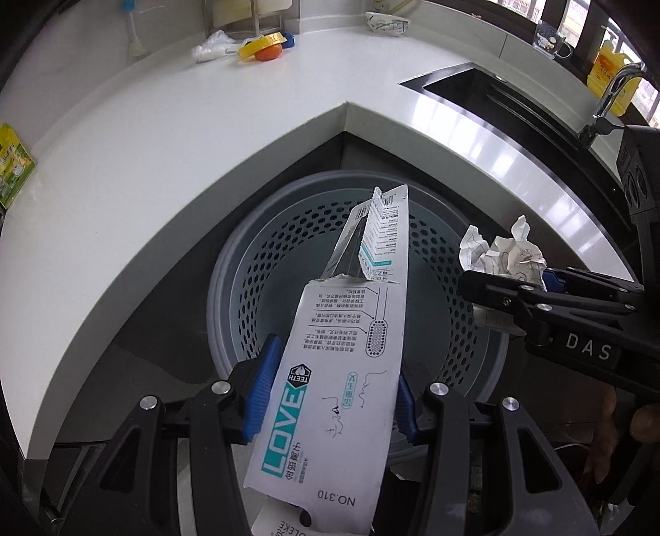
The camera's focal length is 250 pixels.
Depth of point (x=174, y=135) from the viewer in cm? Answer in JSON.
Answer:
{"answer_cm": 17.3}
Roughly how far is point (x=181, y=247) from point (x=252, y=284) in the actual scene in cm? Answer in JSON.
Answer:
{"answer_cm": 9.6}
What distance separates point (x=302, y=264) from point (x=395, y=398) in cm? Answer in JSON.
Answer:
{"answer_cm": 26.1}
